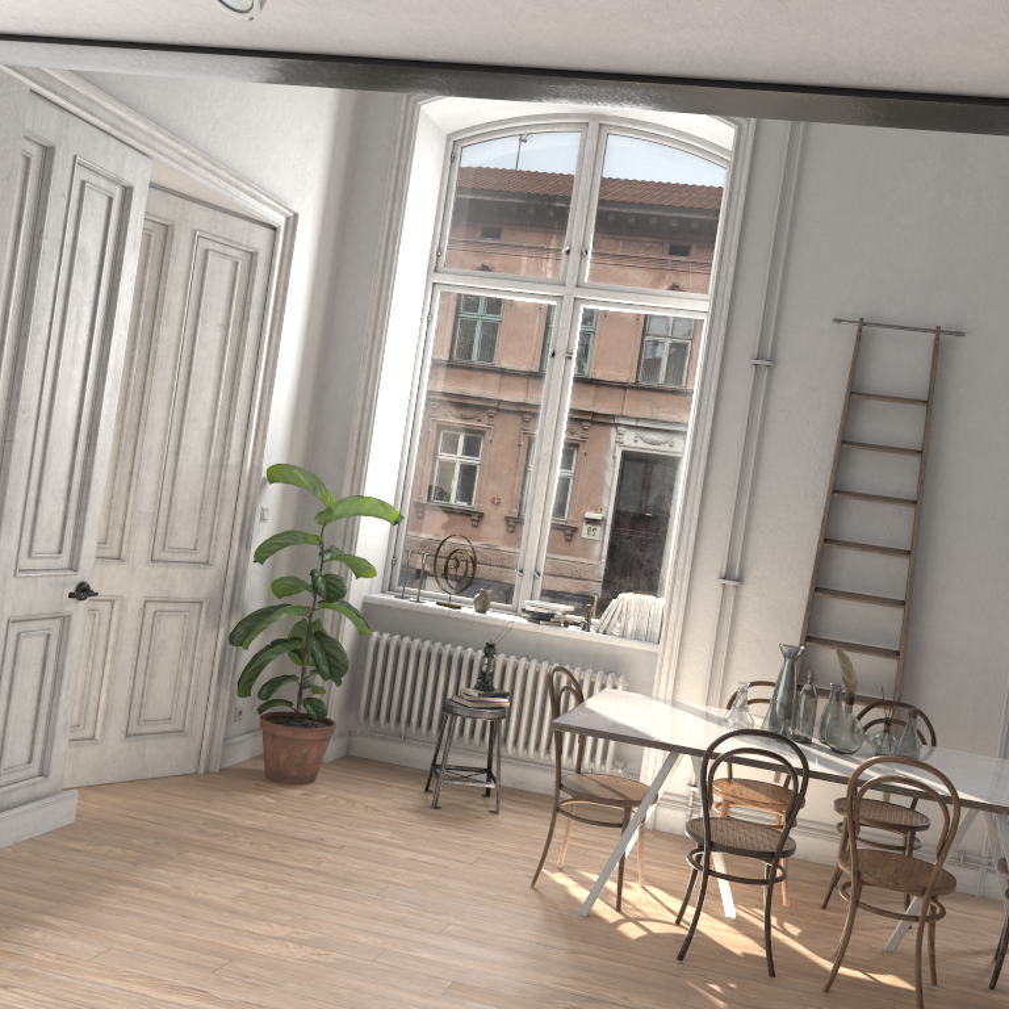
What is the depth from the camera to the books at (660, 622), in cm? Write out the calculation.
Edges: (662, 597), (658, 643)
Real size across the view: about 26.0 cm
Size in pixels = sqrt((662 - 658)^2 + (643 - 597)^2) = 46 px
Focal length: about 1170 px
Distance from the camera = focal length * real size / size in pixels = 1170 * 26.0 / 46 = 661.3 cm
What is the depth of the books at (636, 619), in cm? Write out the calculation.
Edges: (639, 593), (636, 640)
Real size across the view: about 26.5 cm
Size in pixels = sqrt((639 - 636)^2 + (640 - 593)^2) = 47 px
Distance from the camera = focal length * real size / size in pixels = 1170 * 26.5 / 47 = 659.7 cm
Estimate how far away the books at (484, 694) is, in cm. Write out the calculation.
Edges: (459, 693), (509, 694)
Real size across the view: about 26.7 cm
Size in pixels = sqrt((509 - 459)^2 + (694 - 693)^2) = 50 px
Distance from the camera = focal length * real size / size in pixels = 1170 * 26.7 / 50 = 624.8 cm
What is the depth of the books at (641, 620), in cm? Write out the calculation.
Edges: (643, 594), (642, 641)
Real size across the view: about 26.4 cm
Size in pixels = sqrt((643 - 642)^2 + (641 - 594)^2) = 47 px
Distance from the camera = focal length * real size / size in pixels = 1170 * 26.4 / 47 = 657.2 cm
